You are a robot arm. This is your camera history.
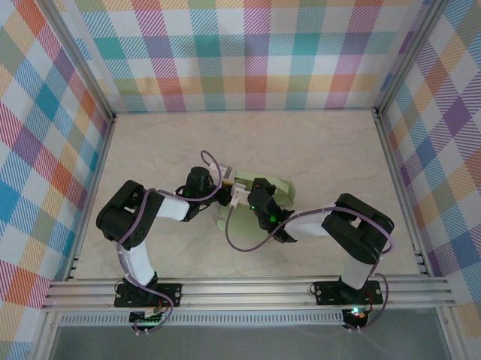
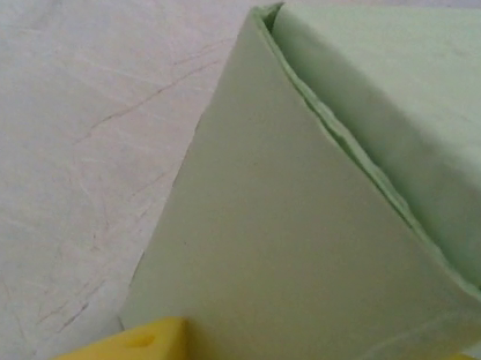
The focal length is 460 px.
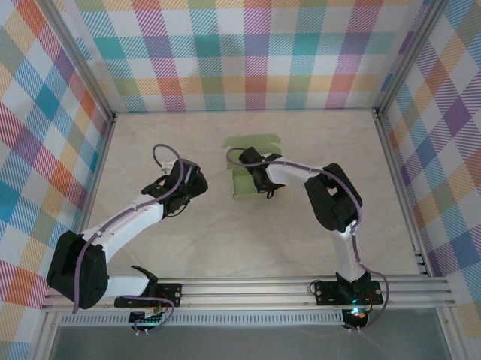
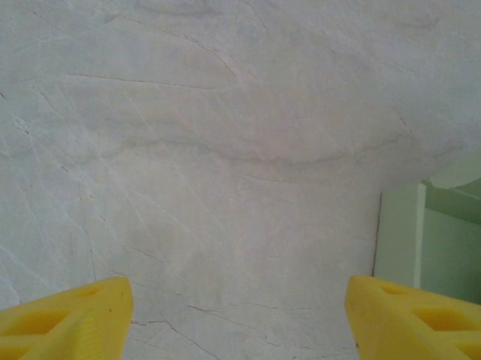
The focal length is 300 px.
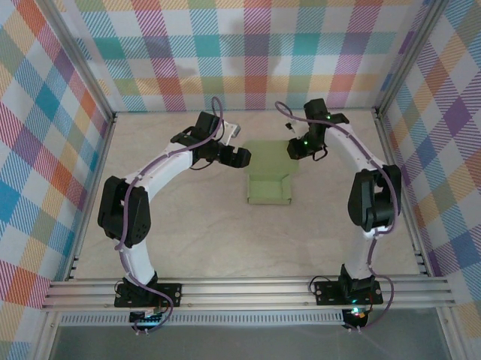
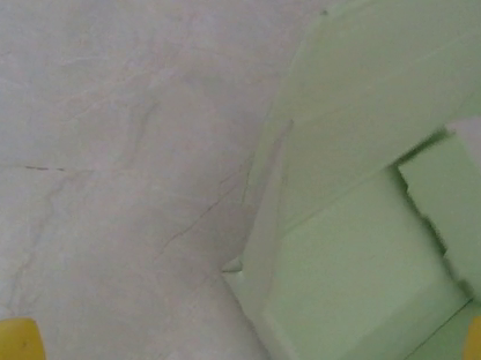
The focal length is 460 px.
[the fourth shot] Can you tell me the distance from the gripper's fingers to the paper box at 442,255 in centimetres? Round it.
24
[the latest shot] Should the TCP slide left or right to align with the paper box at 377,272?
right
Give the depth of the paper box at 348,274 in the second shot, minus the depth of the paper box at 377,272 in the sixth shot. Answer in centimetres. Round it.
-22
